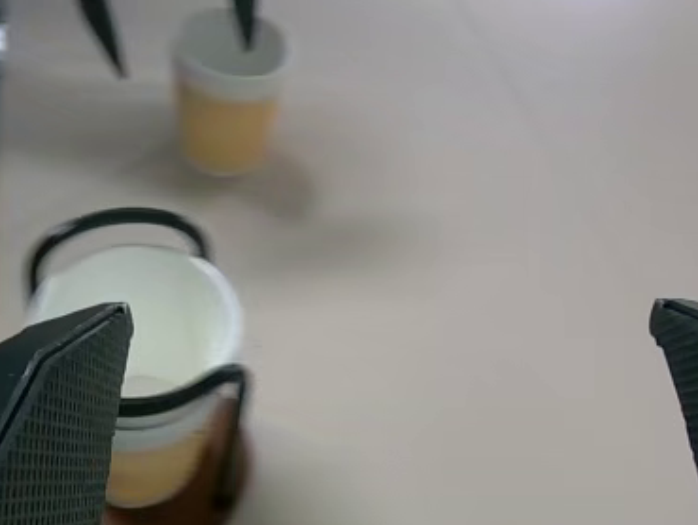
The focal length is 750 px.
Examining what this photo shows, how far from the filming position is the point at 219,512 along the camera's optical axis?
33.0cm

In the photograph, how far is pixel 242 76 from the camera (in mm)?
437

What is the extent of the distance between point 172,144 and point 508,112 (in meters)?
0.26

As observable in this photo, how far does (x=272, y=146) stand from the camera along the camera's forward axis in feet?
1.63

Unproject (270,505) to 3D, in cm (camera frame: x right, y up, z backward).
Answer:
(-3.6, -11.0, -33.8)

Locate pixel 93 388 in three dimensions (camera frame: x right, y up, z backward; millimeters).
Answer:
(-30, -15, -88)

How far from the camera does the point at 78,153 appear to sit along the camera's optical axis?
18.05 inches

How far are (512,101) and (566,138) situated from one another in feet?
0.17

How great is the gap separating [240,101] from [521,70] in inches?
11.59

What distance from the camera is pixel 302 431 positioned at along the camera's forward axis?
365 millimetres

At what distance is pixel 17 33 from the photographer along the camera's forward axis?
51.8 cm

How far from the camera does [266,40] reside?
0.43 meters

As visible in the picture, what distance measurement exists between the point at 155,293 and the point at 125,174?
0.20 metres

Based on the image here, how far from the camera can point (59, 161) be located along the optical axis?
0.45 metres

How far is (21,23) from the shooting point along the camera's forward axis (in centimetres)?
52.4

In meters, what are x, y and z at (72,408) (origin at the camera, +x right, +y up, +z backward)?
(-0.030, -0.016, -0.081)
